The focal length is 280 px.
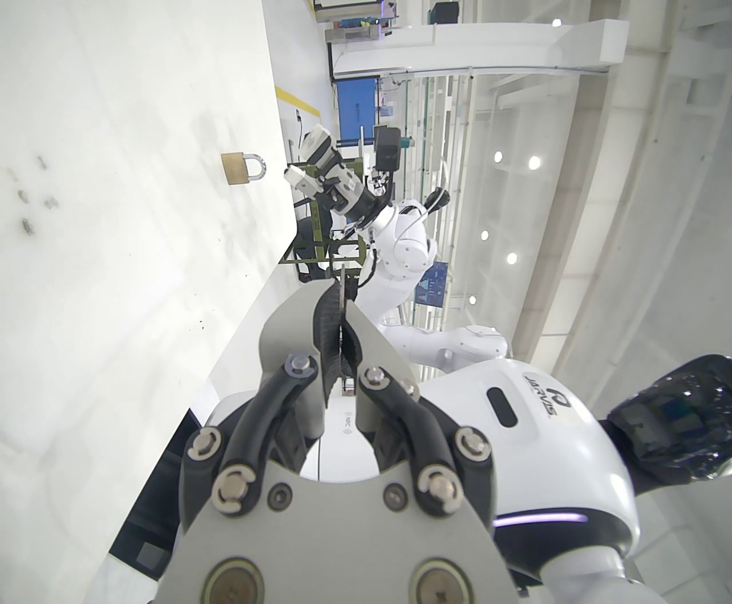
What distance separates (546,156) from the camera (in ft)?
12.462

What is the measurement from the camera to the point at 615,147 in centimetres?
280.0

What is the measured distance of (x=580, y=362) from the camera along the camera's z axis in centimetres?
401.6

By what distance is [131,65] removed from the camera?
23.3 centimetres

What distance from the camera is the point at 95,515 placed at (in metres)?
0.193

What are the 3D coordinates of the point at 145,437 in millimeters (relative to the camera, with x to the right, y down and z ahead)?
(-193, 128, 253)

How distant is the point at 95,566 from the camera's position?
0.604 ft

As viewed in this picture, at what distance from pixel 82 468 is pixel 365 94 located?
592.7 cm

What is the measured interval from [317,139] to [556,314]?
5.051 meters

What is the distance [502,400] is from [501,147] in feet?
18.488

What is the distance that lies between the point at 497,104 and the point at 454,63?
1.205 m

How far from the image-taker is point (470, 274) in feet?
19.205

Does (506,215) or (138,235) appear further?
(506,215)

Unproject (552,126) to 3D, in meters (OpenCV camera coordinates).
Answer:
(2.882, -2.489, 3.599)

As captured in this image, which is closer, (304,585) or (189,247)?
(304,585)

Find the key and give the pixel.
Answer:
(343,288)

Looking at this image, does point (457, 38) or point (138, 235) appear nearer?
point (138, 235)

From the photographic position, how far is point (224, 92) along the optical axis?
1.328 feet
